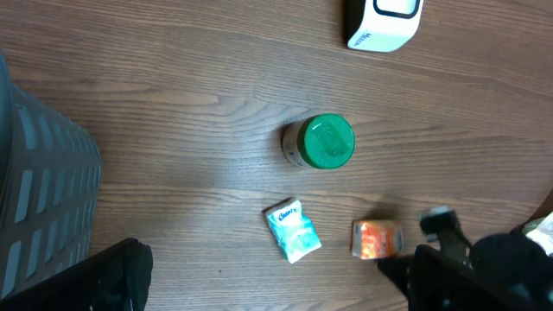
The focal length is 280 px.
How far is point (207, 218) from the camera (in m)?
0.371
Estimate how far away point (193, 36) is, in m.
0.367
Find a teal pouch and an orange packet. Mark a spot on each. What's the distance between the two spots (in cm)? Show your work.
Teal pouch: pixel (290, 225), depth ≈ 36.9 cm
Orange packet: pixel (377, 240), depth ≈ 40.7 cm
Difference in the image plane ≈ 13.2 cm
Depth difference = 40.7 - 36.9 = 3.8 cm
Total distance = sqrt(difference in the image plane^2 + depth difference^2) = sqrt(13.2^2 + 3.8^2) = 13.7 cm
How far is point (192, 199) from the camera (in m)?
0.366
